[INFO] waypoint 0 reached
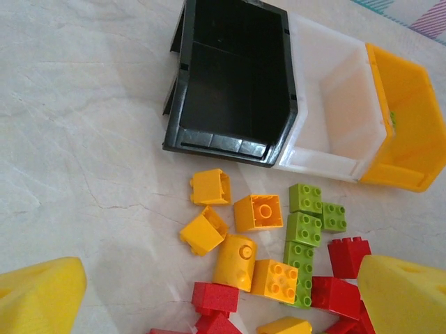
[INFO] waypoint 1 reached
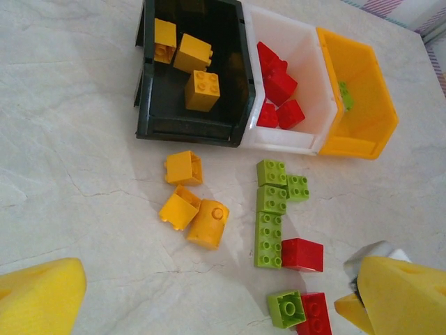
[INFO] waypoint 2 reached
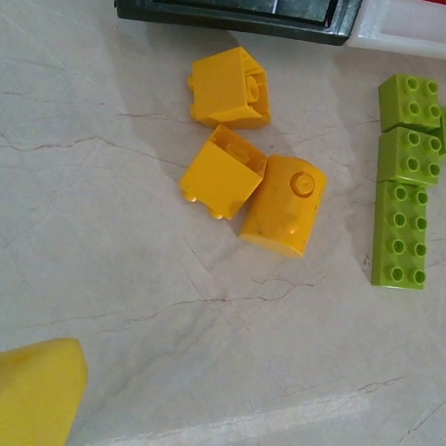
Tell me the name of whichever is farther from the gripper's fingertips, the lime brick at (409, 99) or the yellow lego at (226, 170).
the lime brick
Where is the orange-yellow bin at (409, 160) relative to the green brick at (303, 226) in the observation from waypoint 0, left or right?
right
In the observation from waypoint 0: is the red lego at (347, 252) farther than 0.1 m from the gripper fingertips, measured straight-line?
yep
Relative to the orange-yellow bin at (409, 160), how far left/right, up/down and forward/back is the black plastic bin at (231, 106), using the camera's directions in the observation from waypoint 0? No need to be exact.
0.26 m to the left / 0.07 m up / 0.05 m back
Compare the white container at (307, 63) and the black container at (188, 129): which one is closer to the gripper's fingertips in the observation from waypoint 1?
the black container
